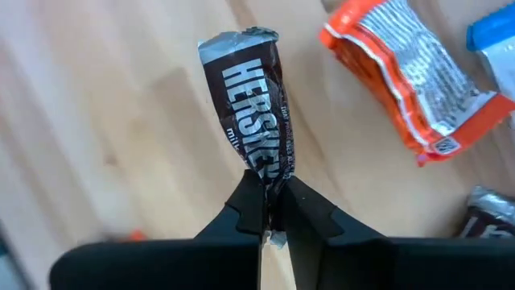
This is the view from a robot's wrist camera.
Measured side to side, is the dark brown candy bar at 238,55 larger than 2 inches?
no
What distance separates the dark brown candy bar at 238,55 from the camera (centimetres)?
8.7
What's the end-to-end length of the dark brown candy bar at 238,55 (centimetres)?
4.9
